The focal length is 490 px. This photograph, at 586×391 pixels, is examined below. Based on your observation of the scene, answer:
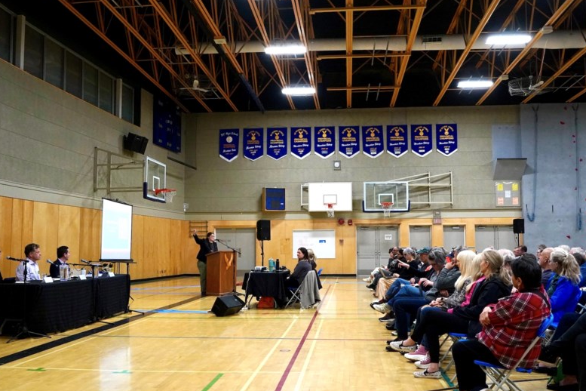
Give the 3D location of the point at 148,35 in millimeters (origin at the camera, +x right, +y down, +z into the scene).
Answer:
(-4028, -4453, 13645)

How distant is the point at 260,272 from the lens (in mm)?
9812

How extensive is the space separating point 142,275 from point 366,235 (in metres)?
8.77

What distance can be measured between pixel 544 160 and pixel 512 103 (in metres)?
2.56

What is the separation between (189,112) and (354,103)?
22.4ft

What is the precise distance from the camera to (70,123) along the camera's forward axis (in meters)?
13.0

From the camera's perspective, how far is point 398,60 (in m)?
15.6

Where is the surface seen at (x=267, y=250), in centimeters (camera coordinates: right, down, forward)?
(-105, 224, 1987)

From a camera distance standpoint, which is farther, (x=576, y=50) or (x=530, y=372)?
(x=576, y=50)

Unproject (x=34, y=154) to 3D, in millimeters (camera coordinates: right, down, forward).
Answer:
(-6198, -982, 11672)

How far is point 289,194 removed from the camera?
1984 centimetres

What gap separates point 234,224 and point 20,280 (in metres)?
13.3

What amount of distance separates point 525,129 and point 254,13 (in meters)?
12.6

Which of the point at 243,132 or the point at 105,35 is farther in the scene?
the point at 243,132

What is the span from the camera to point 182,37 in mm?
12755

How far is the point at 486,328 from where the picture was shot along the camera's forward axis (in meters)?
3.50

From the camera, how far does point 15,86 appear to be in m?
11.0

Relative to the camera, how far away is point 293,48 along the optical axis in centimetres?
1272

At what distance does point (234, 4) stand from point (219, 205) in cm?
913

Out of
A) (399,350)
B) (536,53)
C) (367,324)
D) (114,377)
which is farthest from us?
(536,53)

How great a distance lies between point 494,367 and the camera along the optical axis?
3.37 meters

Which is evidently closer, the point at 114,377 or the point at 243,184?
the point at 114,377

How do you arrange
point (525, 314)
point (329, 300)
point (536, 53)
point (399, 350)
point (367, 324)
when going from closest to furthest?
point (525, 314) < point (399, 350) < point (367, 324) < point (329, 300) < point (536, 53)
